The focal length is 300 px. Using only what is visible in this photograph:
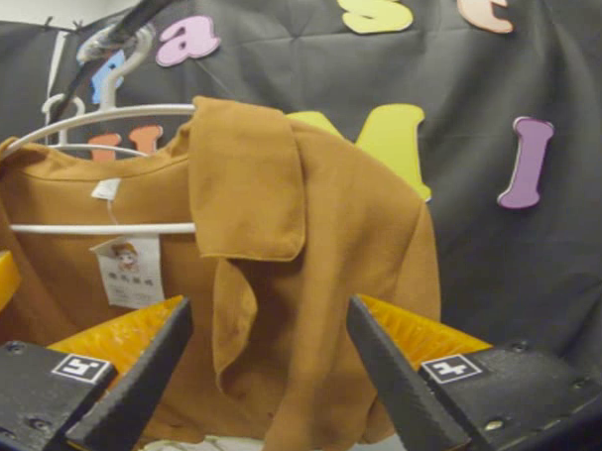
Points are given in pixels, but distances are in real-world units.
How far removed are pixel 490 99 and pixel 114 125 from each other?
0.97 metres

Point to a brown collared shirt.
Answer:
(327,230)

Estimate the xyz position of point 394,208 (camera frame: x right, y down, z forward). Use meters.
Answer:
(0.060, -0.012, 0.185)

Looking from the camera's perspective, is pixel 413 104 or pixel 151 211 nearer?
pixel 151 211

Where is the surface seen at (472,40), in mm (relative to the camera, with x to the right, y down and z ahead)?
(445, -497, 476)

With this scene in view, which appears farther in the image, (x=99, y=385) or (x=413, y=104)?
(x=413, y=104)

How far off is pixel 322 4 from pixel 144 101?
555 millimetres

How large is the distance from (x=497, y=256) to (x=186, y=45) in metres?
1.03

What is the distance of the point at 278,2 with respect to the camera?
1.814ft

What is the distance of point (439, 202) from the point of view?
0.64 m

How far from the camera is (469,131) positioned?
56.6 cm

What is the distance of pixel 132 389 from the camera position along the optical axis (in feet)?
0.21

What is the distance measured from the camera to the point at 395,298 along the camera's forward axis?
192 millimetres

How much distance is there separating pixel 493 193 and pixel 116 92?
1044mm

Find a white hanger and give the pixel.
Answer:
[102,114]

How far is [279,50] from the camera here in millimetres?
605

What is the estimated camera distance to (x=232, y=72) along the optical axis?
2.127 ft

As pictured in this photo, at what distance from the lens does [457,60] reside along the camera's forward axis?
50.8cm

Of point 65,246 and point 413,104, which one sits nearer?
point 65,246
